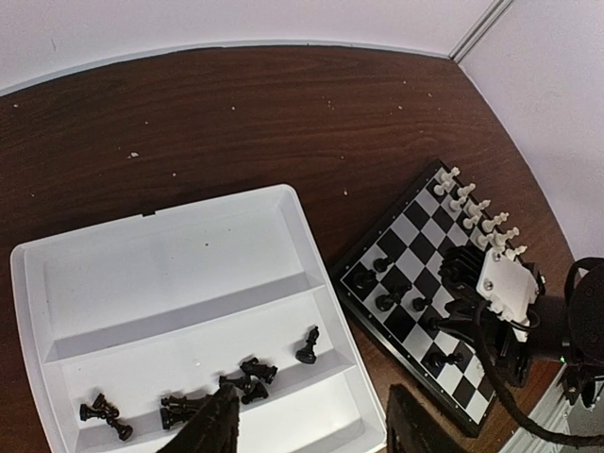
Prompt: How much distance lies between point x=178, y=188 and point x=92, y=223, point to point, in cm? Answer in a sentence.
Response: The estimated distance from point x=92, y=223 to point x=178, y=188 is 9.9 cm.

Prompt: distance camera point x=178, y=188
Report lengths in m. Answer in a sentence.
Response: Point x=178, y=188 appears at a camera distance of 0.313 m.

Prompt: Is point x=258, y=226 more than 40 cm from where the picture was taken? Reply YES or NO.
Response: NO.

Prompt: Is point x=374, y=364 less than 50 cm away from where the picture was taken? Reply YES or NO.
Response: YES.

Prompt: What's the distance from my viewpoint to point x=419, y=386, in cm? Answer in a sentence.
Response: Seen from the camera, point x=419, y=386 lies at a depth of 31.7 cm.

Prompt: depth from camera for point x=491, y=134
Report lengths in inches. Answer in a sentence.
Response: The estimated depth of point x=491, y=134 from the camera is 22.9 in.

